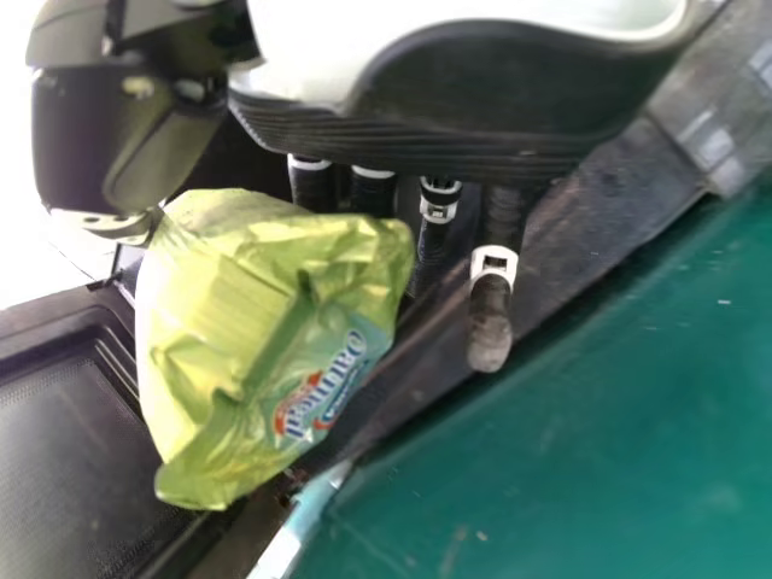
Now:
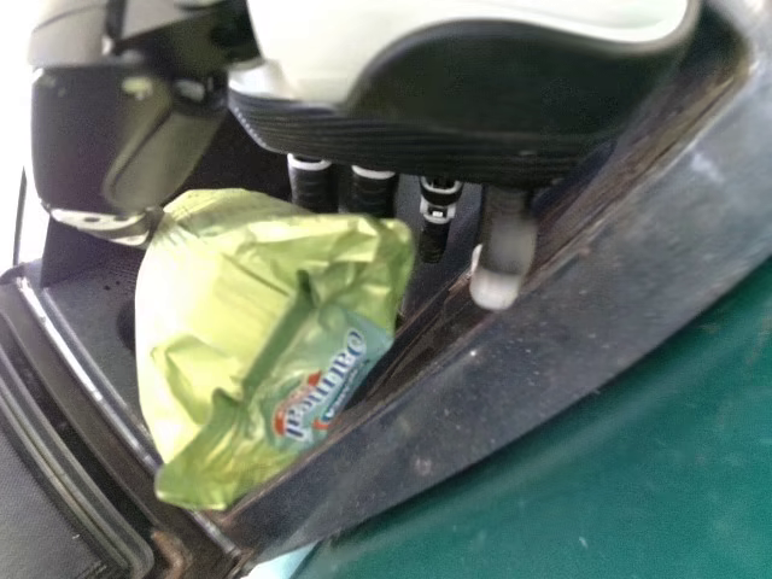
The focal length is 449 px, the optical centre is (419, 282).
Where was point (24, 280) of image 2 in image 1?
[122, 283]
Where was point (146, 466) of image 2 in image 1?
hidden
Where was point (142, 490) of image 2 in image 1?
hidden
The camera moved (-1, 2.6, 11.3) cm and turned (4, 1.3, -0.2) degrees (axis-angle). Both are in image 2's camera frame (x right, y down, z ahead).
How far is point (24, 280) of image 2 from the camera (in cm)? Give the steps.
Match in image 1: (122, 283)
Lens distortion: too large to triangulate
Estimated depth ≈ 21.8 cm
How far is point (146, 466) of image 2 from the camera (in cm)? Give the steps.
Match in image 1: hidden, so can't triangulate
Estimated depth ≈ 21.8 cm
